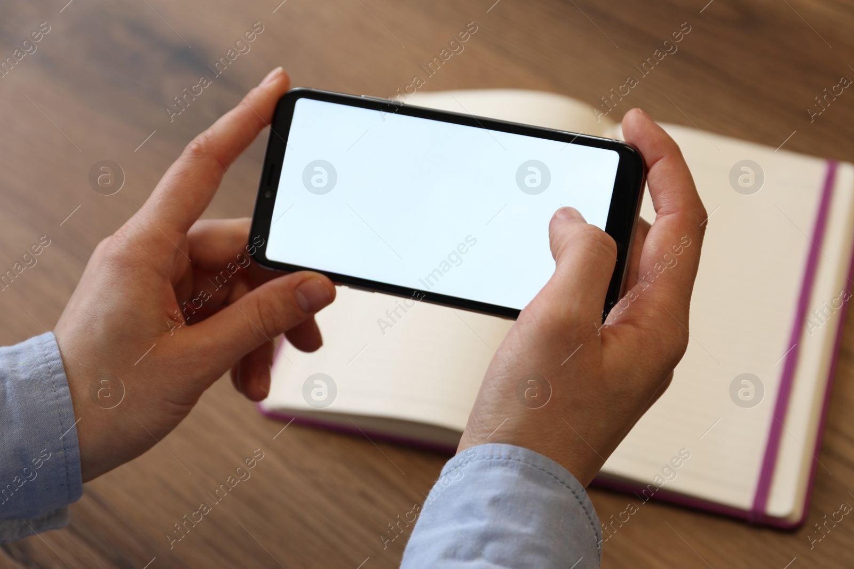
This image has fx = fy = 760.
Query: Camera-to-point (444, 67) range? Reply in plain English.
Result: Its depth is about 0.412 m.
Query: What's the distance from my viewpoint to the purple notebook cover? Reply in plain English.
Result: Estimated at 0.335 m.
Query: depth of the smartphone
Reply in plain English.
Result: Estimated at 0.316 m.
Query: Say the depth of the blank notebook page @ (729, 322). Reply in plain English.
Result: 0.349 m, roughly.
